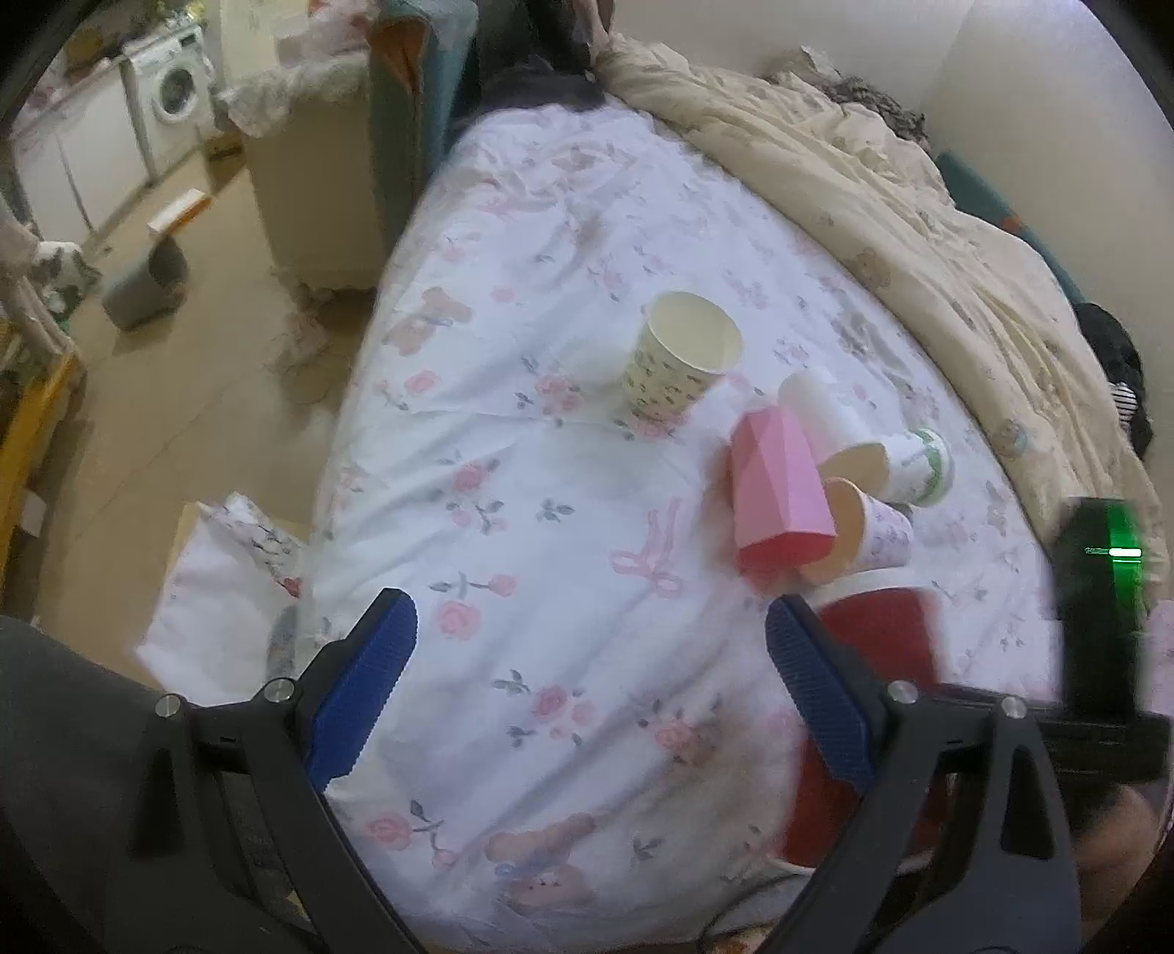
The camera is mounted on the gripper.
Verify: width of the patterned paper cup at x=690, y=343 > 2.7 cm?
Yes.
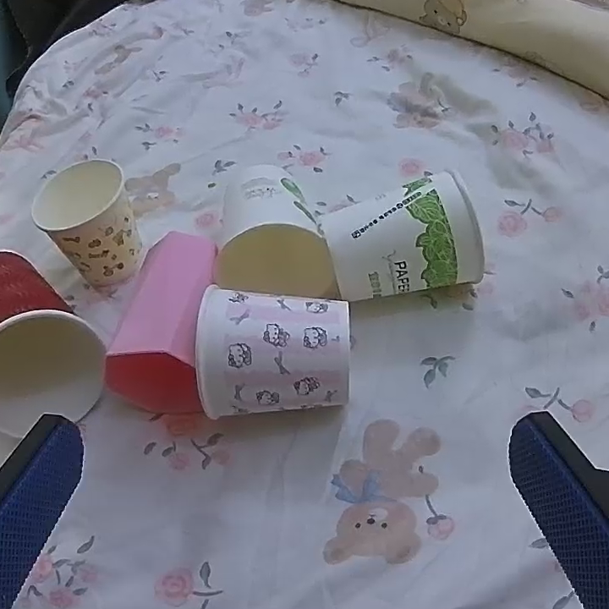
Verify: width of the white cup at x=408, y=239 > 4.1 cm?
Yes.
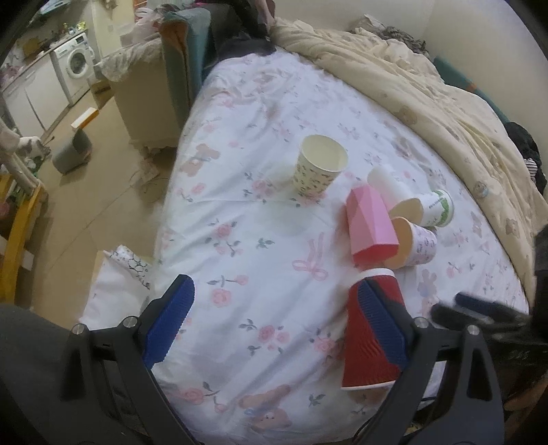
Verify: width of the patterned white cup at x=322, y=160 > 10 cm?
No.
